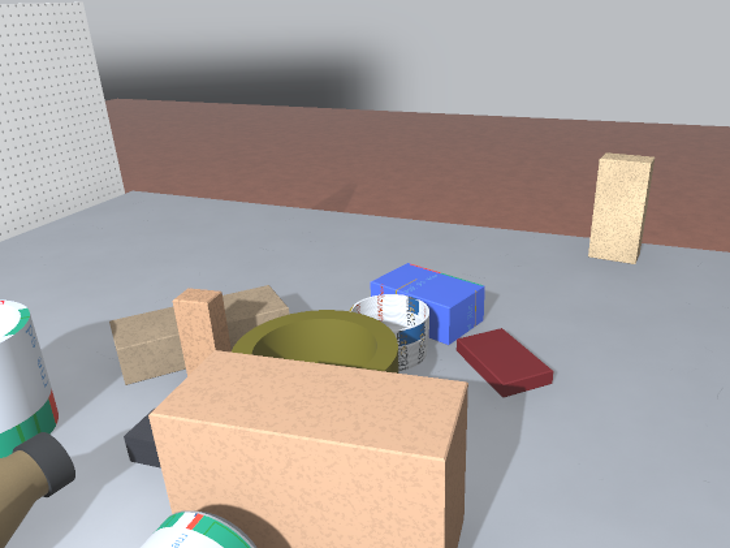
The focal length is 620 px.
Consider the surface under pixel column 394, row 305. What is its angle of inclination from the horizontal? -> 89°
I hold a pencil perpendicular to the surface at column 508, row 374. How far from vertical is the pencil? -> 1°
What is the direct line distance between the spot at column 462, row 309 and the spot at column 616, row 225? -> 8.5 in
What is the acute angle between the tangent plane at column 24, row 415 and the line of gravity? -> 1°
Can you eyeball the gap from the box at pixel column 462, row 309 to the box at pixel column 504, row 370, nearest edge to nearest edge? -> 0.4 in
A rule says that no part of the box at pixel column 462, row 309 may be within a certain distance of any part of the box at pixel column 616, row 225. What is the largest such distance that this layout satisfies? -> 7.0 in
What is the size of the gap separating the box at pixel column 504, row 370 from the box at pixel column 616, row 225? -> 7.7 in
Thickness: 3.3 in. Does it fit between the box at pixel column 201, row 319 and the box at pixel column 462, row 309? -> Yes
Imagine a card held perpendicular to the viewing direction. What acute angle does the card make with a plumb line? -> 24°
